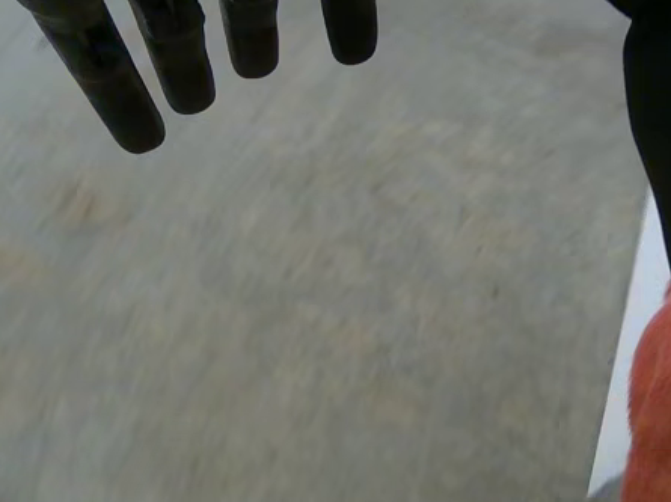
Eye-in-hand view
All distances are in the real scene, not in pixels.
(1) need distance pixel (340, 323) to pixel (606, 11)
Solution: roughly 37.1 centimetres
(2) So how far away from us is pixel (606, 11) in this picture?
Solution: 52.5 centimetres or so.
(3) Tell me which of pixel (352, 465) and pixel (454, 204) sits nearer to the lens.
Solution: Going with pixel (352, 465).
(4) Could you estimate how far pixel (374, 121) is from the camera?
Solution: Estimated at 47.5 centimetres.
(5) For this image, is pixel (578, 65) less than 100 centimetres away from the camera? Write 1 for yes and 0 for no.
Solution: 1
